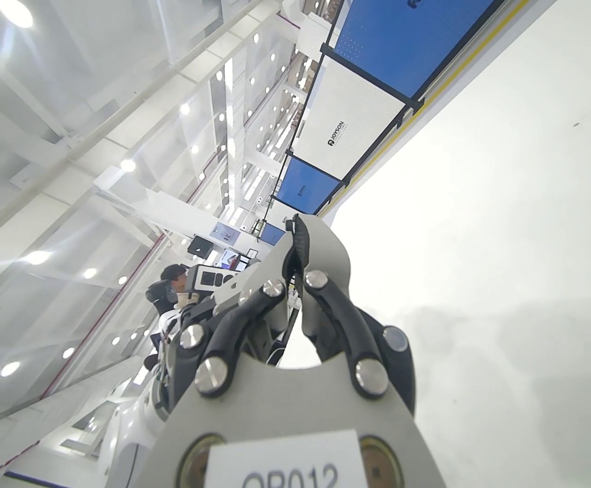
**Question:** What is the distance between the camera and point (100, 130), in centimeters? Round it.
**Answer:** 338 centimeters

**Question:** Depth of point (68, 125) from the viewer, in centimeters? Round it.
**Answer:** 316 centimeters

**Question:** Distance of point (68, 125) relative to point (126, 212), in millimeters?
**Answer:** 1796 millimeters

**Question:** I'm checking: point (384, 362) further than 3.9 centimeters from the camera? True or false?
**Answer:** true

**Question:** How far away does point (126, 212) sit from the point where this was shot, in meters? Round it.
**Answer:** 4.45 meters

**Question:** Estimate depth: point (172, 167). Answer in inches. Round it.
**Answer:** 194 inches

